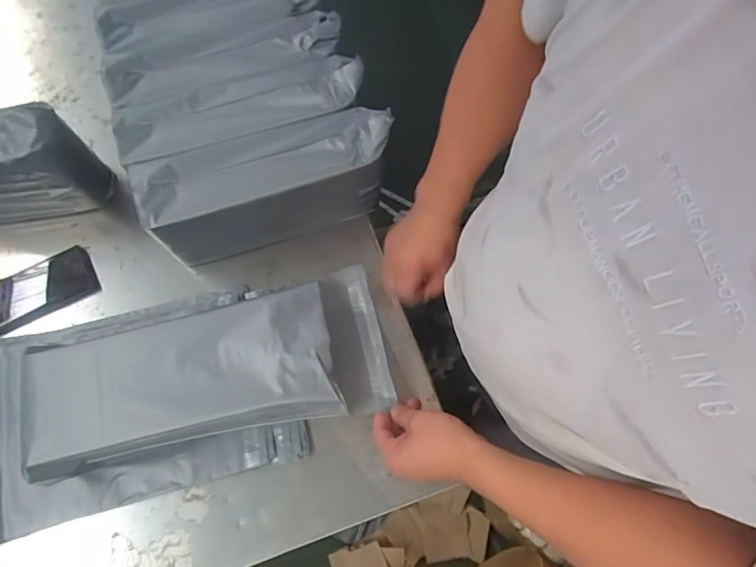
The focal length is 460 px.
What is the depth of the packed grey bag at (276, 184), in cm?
62.0
